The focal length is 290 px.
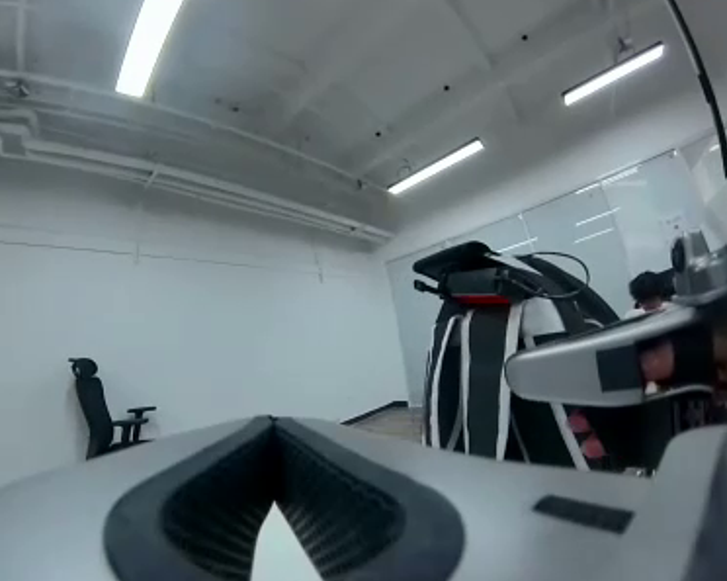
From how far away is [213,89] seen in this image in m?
2.30

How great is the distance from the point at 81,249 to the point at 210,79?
6.680ft

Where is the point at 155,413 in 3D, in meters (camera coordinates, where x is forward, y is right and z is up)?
(1.979, -1.696, -1.098)

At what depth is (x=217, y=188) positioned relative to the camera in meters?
2.49

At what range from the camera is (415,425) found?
145.02 inches

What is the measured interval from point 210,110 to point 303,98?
102.6 cm

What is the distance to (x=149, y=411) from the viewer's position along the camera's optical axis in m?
1.94

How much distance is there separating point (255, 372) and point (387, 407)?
254.6 cm

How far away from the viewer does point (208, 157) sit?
2747 mm

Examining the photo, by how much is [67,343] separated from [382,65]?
3959 millimetres

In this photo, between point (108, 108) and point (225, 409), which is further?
point (225, 409)

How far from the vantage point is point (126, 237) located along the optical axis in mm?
2049

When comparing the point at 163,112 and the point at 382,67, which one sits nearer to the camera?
the point at 163,112

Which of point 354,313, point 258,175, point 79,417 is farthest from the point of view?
point 354,313

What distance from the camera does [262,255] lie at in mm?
3342

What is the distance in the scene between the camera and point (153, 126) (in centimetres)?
194.0

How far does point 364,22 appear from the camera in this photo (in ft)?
7.00

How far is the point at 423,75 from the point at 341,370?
3.73 metres

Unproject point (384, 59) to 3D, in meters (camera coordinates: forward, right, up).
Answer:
(2.654, 0.349, 2.351)

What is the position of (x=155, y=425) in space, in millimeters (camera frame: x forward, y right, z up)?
(1956, -1686, -1200)

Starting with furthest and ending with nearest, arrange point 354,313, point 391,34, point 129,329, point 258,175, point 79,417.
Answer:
point 354,313 > point 258,175 > point 391,34 > point 129,329 > point 79,417

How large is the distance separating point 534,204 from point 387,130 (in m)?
2.12

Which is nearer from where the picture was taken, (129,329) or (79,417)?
(79,417)
